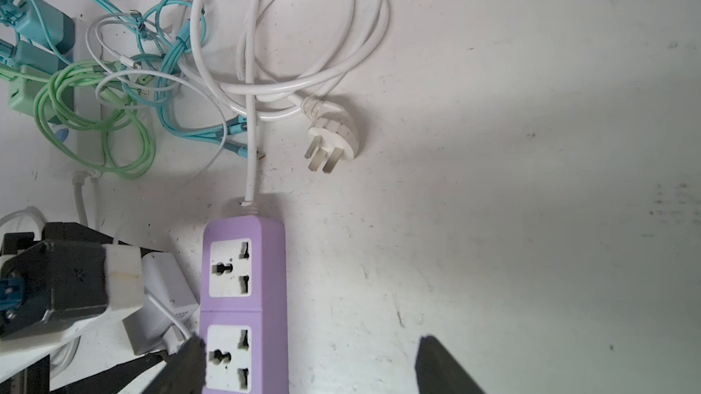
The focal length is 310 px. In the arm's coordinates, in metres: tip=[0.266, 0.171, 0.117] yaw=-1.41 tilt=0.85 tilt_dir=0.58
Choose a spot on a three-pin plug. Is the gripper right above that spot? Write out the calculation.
Three-pin plug: pixel (331, 135)
Going straight down, the gripper lands at: (384, 311)
Gap right in the image ≈ -0.019 m
Gap up in the image ≈ 0.098 m
Image right, in the arm's axes = (cos(yaw), sin(yaw)) = (cos(-1.41), sin(-1.41)) = (0.160, -0.987)
Image up, in the arm's axes = (-sin(yaw), cos(yaw)) = (0.987, 0.160)
Move = gap right × image right + gap up × image up = -0.019 × (0.160, -0.987) + 0.098 × (0.987, 0.160) = (0.094, 0.034) m
New position = tip + move = (0.266, 0.171) + (0.094, 0.034) = (0.360, 0.205) m
Length of the move = √(0.094² + 0.034²) = 0.100 m
Lined up (within 0.02 m)? 0.100 ≥ 0.02, so no
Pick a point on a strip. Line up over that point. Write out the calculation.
Strip: pixel (268, 309)
Going straight down, the gripper lands at: (384, 311)
Gap right in the image ≈ -0.068 m
Gap up in the image ≈ 0.002 m
Image right, in the arm's axes = (cos(yaw), sin(yaw)) = (cos(-1.41), sin(-1.41)) = (0.160, -0.987)
Image up, in the arm's axes = (-sin(yaw), cos(yaw)) = (0.987, 0.160)
Move = gap right × image right + gap up × image up = -0.068 × (0.160, -0.987) + 0.002 × (0.987, 0.160) = (-0.009, 0.067) m
New position = tip + move = (0.266, 0.171) + (-0.009, 0.067) = (0.257, 0.238) m
Length of the move = √((-0.009)² + 0.067²) = 0.068 m
Lined up to begin with (within 0.02 m)? 0.068 ≥ 0.02, so no
